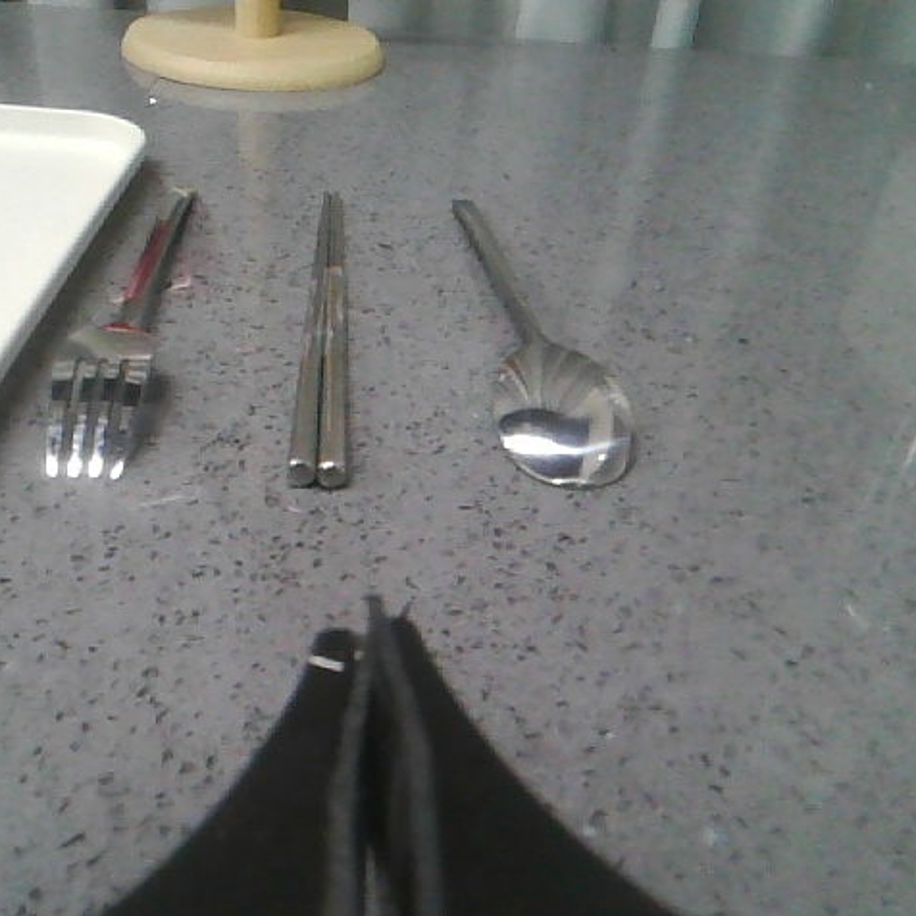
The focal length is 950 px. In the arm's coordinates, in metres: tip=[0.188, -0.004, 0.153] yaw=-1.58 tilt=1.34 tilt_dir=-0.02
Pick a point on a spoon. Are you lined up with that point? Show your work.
Spoon: at (562, 412)
Where the gripper would land, going straight down: (375, 914)
Gap right in the picture ~ 0.053 m
Gap up in the picture ~ 0.133 m
Picture right, in the arm's axes = (cos(yaw), sin(yaw)) = (cos(-1.58), sin(-1.58)) = (-0.009, -1.000)
Picture up, in the arm's axes = (-sin(yaw), cos(yaw)) = (1.000, -0.009)
Move = gap right * picture right + gap up * picture up = 0.053 * (-0.009, -1.000) + 0.133 * (1.000, -0.009) = (0.133, -0.054) m
Goal = tip + move = (0.188, -0.004) + (0.133, -0.054) = (0.321, -0.058) m
Distance to move = sqrt(0.133**2 + (-0.054)**2) = 0.144 m
Lined up (within 0.02 m)? 0.144 >= 0.02, so no
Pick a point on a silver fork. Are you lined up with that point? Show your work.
Silver fork: at (104, 360)
Where the gripper would land, going straight down: (375, 914)
Gap right in the picture ~ -0.066 m
Gap up in the picture ~ 0.134 m
Picture right, in the arm's axes = (cos(yaw), sin(yaw)) = (cos(-1.58), sin(-1.58)) = (-0.009, -1.000)
Picture up, in the arm's axes = (-sin(yaw), cos(yaw)) = (1.000, -0.009)
Move = gap right * picture right + gap up * picture up = -0.066 * (-0.009, -1.000) + 0.134 * (1.000, -0.009) = (0.135, 0.065) m
Goal = tip + move = (0.188, -0.004) + (0.135, 0.065) = (0.323, 0.061) m
Distance to move = sqrt(0.135**2 + 0.065**2) = 0.150 m
Lined up (within 0.02 m)? 0.150 >= 0.02, so no
